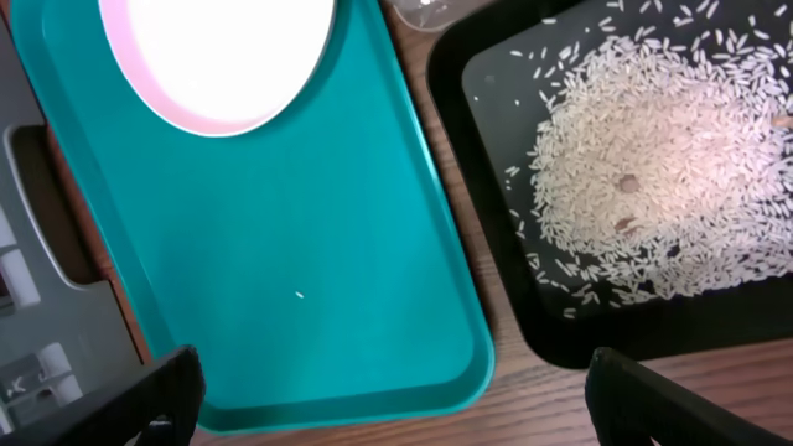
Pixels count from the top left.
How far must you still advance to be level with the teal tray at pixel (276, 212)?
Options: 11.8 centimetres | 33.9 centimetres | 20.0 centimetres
20.0 centimetres
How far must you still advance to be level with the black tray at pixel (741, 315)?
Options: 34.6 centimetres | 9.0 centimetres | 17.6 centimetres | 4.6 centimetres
9.0 centimetres
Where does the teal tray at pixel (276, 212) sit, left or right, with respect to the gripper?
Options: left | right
left
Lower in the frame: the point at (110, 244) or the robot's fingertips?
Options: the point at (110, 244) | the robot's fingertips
the robot's fingertips
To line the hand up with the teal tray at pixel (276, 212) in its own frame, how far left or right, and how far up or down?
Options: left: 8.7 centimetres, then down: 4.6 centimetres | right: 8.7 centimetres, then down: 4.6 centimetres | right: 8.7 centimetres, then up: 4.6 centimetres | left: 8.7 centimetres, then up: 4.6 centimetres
left: 8.7 centimetres, then down: 4.6 centimetres
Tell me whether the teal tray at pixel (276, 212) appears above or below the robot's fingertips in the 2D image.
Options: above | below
above
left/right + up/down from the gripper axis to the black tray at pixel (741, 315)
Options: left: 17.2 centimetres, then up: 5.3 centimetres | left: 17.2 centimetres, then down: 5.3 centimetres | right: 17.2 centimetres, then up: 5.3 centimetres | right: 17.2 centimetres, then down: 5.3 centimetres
right: 17.2 centimetres, then down: 5.3 centimetres
